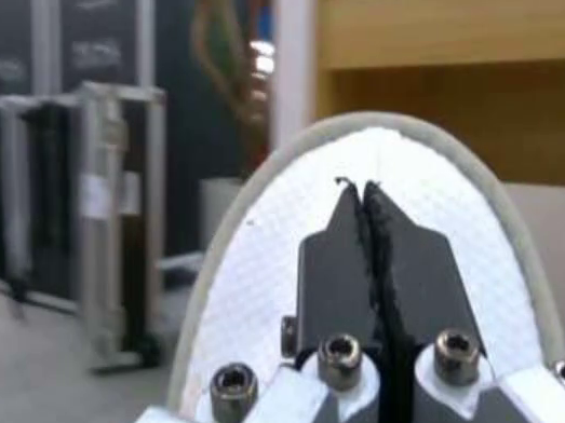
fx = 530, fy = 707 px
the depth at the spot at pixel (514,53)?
About 21.1 in from the camera.

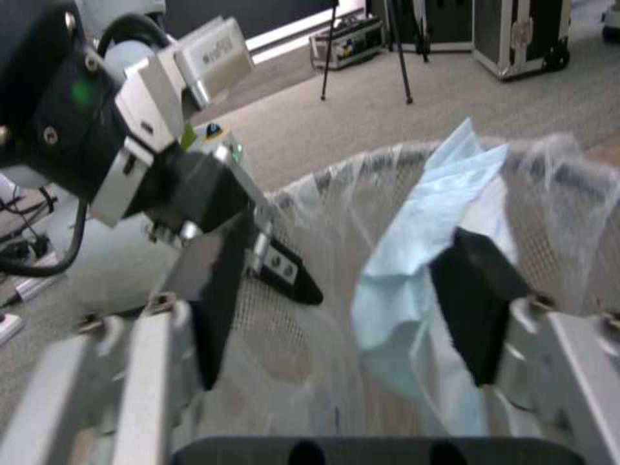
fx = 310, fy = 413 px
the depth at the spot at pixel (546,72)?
About 51.5 in from the camera.

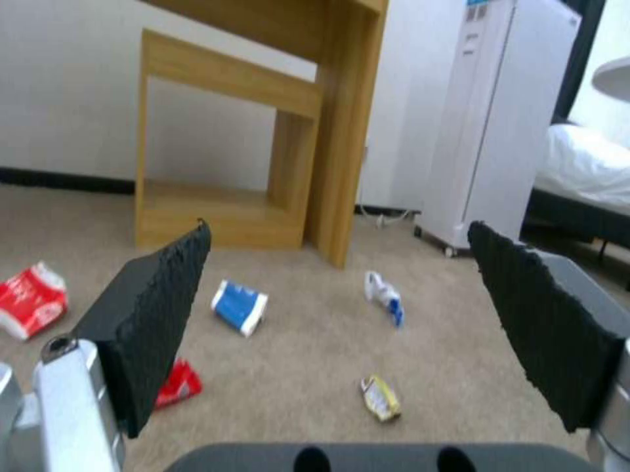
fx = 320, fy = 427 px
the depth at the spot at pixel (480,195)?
About 60.2 in from the camera.

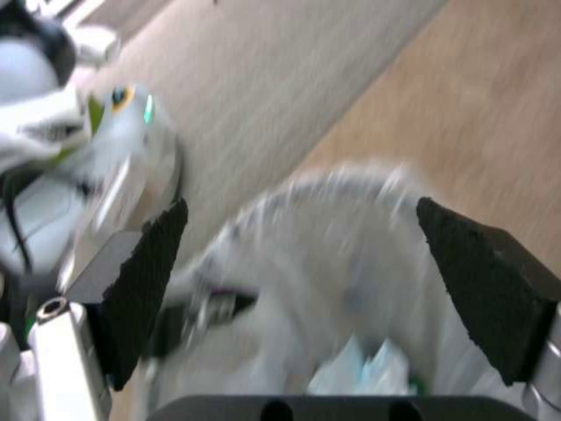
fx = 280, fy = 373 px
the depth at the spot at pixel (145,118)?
About 34.7 in from the camera.

